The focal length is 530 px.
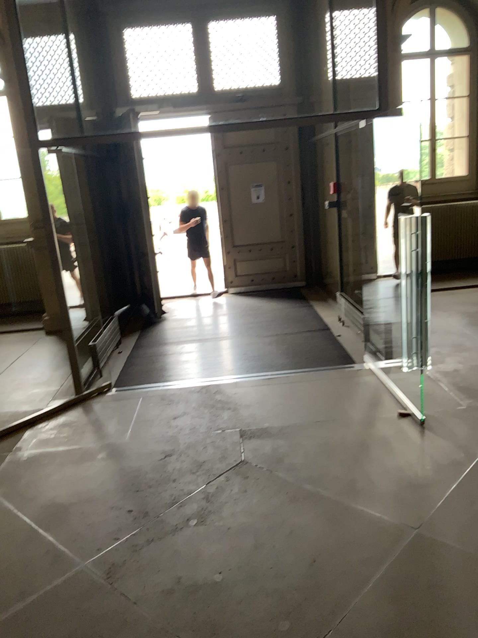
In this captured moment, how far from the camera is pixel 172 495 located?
333 centimetres

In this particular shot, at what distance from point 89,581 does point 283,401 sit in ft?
7.54

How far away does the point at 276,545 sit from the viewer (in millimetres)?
2801

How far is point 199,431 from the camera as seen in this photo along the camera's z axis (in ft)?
13.6

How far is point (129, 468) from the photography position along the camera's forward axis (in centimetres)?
370

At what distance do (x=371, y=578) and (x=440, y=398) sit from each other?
7.23ft

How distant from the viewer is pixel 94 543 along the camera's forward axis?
295 centimetres

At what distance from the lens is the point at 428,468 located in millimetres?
3383

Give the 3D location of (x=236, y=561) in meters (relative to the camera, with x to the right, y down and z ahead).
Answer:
(-0.02, 1.25, 2.72)

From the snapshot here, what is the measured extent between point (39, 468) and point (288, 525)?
1915 mm

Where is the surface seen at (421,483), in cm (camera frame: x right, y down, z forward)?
(110, 101, 323)

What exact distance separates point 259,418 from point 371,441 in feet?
3.05

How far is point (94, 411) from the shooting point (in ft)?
15.5

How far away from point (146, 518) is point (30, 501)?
0.86 m

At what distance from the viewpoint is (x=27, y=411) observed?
15.4 feet

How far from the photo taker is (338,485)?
328 cm

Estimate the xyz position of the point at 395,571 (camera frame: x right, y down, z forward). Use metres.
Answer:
(0.75, 1.22, 2.55)
